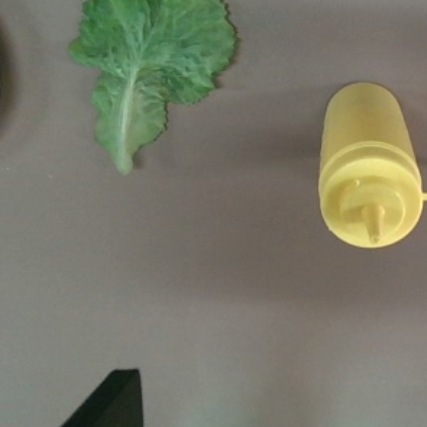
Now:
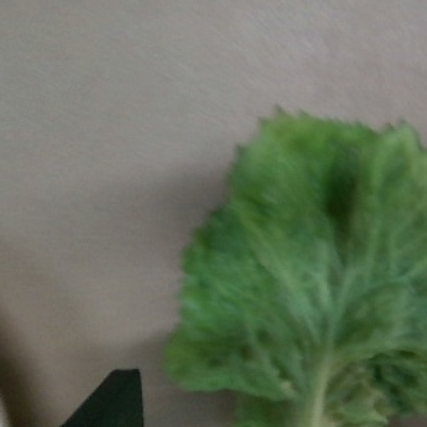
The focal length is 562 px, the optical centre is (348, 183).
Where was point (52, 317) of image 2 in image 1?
[20, 19]
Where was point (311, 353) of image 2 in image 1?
[132, 60]
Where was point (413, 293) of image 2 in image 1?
[179, 45]
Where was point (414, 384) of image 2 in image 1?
[181, 88]
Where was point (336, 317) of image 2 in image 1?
[144, 47]
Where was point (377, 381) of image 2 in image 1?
[165, 83]
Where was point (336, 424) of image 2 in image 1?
[142, 95]
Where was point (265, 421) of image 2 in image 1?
[110, 85]
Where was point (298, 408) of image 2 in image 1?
[124, 82]
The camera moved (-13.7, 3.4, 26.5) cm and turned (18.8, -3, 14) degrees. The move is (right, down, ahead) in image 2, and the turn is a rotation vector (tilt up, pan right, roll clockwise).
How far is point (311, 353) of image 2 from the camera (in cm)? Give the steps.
Match in image 1: (132, 60)
Lens distortion: small
Corrected for the turn = (132, 60) rotated by (-18.8, 3, -14) degrees = (165, 297)
Parallax in x = 165 - 311 = -146 px
Pixels from centre = 165 - 348 = -183 px
Depth = (focal length · move right - pixels from centre · move ahead) / parallax = (562 · (-13.7) - (-183) · 26.5) / (-146) = (-7699.4 - (-4849.5)) / (-146) = -2849.9 / (-146) = 19.5 cm
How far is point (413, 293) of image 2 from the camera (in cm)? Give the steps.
Match in image 1: (179, 45)
Lens distortion: small
Corrected for the turn = (179, 45) rotated by (-18.8, 3, -14) degrees = (207, 271)
Parallax in x = 207 - 413 = -206 px
Pixels from centre = 207 - 348 = -141 px
Depth = (focal length · move right - pixels from centre · move ahead) / parallax = (562 · (-13.7) - (-141) · 26.5) / (-206) = (-7699.4 - (-3736.5)) / (-206) = -3962.9 / (-206) = 19.2 cm
